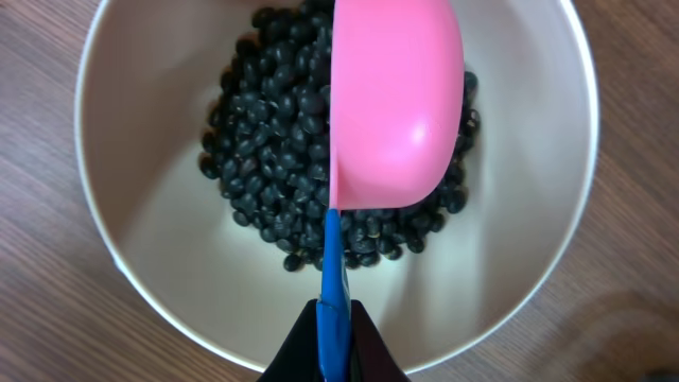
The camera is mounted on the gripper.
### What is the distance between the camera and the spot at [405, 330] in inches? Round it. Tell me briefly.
From where the picture was taken, the spot at [405, 330] is about 6 inches away.

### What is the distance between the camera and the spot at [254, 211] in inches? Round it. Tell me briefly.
From where the picture was taken, the spot at [254, 211] is about 7 inches away.

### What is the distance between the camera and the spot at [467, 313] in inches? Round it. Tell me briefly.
From where the picture was taken, the spot at [467, 313] is about 5 inches away.

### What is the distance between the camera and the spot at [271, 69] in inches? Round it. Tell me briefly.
From where the picture was taken, the spot at [271, 69] is about 6 inches away.

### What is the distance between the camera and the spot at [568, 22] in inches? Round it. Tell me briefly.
From where the picture was taken, the spot at [568, 22] is about 4 inches away.

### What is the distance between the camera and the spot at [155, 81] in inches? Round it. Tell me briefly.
From where the picture was taken, the spot at [155, 81] is about 5 inches away.

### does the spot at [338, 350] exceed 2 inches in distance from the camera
Yes

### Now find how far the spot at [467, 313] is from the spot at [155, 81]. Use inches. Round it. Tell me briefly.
The spot at [155, 81] and the spot at [467, 313] sit about 6 inches from each other.

